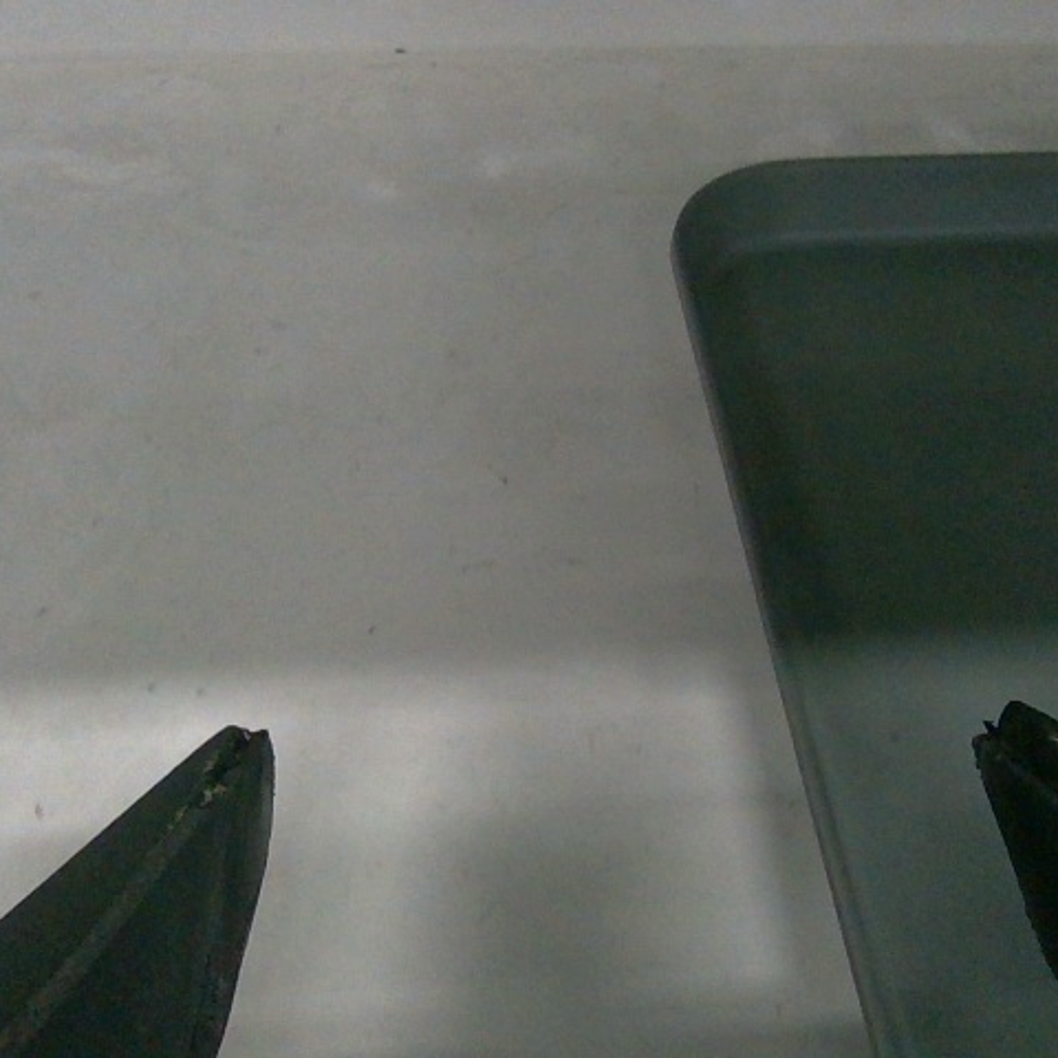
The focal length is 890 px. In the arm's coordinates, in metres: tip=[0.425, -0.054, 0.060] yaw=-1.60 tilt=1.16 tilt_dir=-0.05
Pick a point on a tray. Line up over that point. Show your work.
Tray: pixel (962, 353)
Spot straight below the gripper: (595, 835)
Gap right in the image ≈ 0.083 m
Gap up in the image ≈ 0.100 m
Image right, in the arm's axes = (cos(yaw), sin(yaw)) = (cos(-1.60), sin(-1.60)) = (-0.029, -1.000)
Image up, in the arm's axes = (-sin(yaw), cos(yaw)) = (1.000, -0.029)
Move = gap right * image right + gap up * image up = 0.083 * (-0.029, -1.000) + 0.100 * (1.000, -0.029) = (0.098, -0.086) m
Target = tip + move = (0.425, -0.054) + (0.098, -0.086) = (0.523, -0.140) m
Distance to move = sqrt(0.098^2 + (-0.086)^2) = 0.130 m
Lined up before the move (within 0.02 m)? 0.130 >= 0.02, so no
